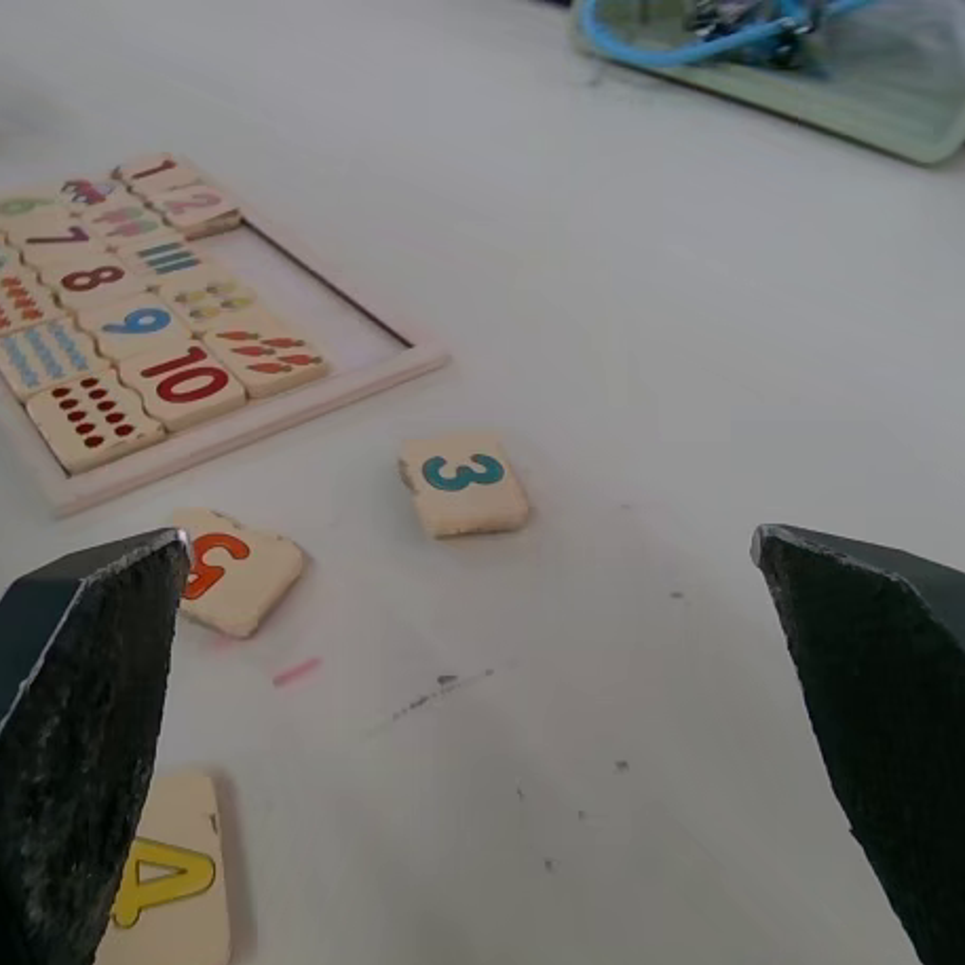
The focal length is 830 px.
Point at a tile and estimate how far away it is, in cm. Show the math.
Position in the image: (461, 480)
Edge pixels: (412, 493), (514, 476)
Apparent size = √((514 − 412)² + (493 − 476)²) = 103 px
Actual size ≈ 2.7 cm
Depth = focal length × actual size ÷ apparent size = 830 × 2.7 ÷ 103 = 21.8 cm
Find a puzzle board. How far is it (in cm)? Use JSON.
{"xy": [142, 332], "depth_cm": 26.0}
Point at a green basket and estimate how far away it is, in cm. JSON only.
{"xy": [925, 127], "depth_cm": 39.6}
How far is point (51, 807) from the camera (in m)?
0.065
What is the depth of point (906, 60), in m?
0.453
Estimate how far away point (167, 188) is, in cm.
34.0
